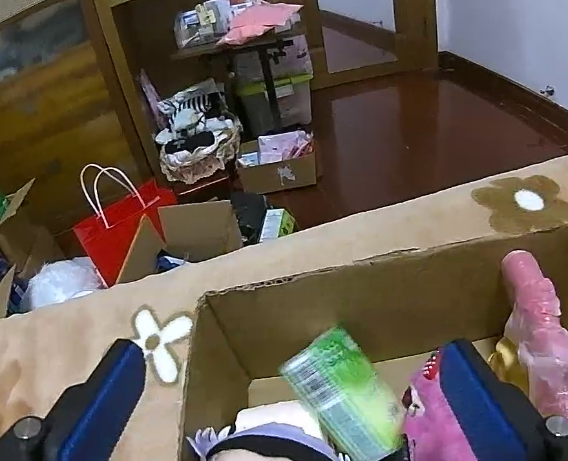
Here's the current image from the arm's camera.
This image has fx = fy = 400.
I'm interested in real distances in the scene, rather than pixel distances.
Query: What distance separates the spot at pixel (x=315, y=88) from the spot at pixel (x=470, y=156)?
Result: 90.8 cm
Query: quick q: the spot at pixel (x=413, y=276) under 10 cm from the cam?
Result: No
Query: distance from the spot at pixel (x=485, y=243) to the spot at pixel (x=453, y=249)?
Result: 2.0 cm
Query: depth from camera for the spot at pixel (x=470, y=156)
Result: 130.2 cm
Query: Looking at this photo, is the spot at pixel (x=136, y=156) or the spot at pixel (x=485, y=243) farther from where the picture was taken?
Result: The spot at pixel (x=136, y=156)
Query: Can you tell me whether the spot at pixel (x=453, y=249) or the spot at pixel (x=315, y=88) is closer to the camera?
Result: The spot at pixel (x=453, y=249)
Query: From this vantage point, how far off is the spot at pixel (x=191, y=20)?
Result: 107.0 cm
